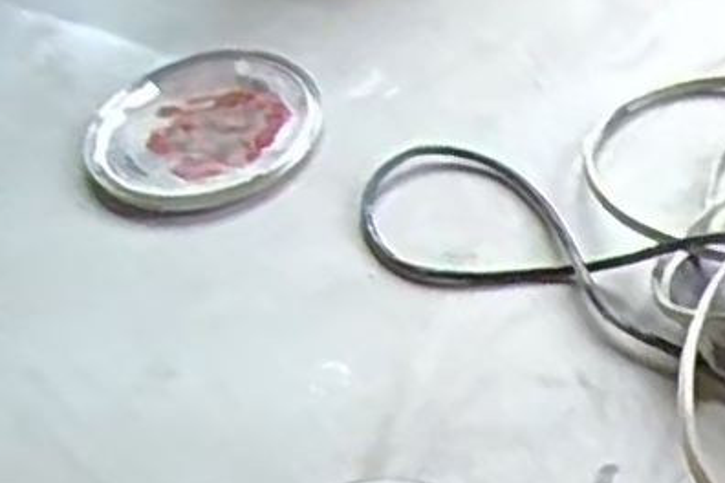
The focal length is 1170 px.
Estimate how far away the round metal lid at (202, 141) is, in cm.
77.7
